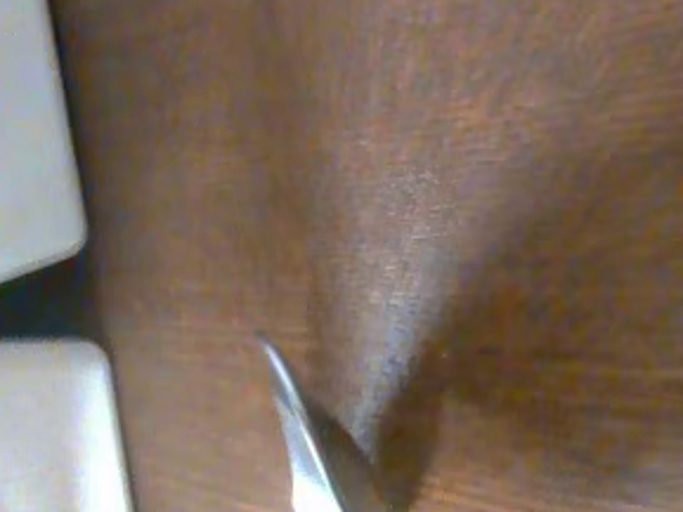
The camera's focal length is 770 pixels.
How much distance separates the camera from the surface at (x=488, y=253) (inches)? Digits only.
4.4
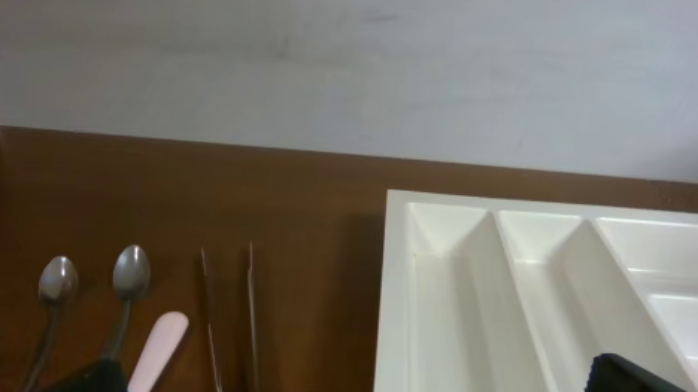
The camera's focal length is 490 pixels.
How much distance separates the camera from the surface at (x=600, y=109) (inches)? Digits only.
22.3
